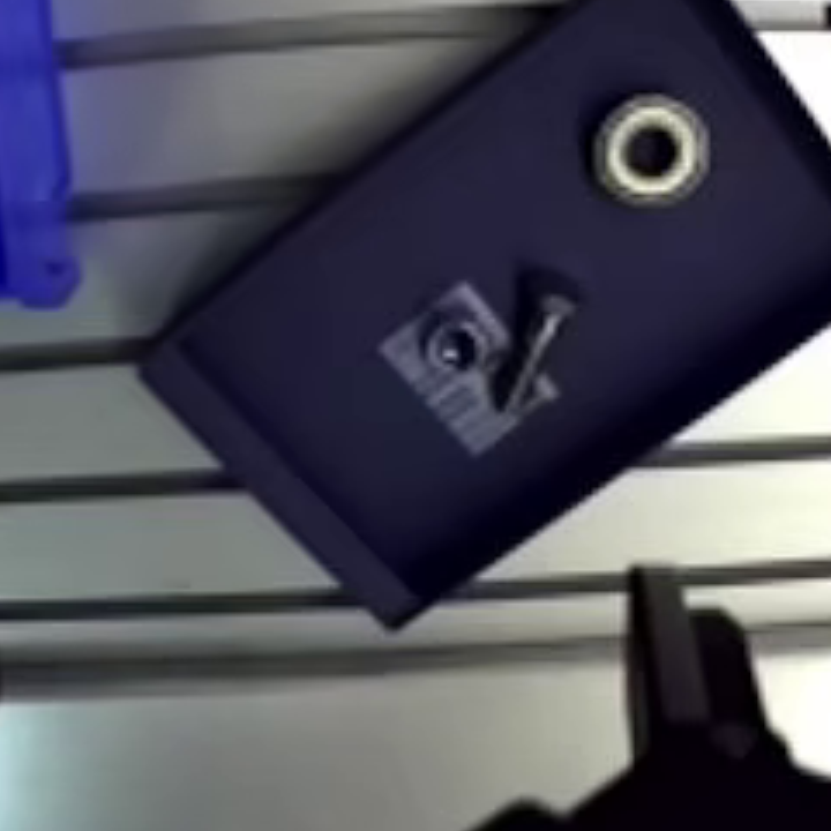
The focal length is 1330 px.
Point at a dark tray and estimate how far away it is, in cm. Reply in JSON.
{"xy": [410, 479], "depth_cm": 44.5}
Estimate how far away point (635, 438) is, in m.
0.435
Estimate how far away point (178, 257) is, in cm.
41.2
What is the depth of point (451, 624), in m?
0.480
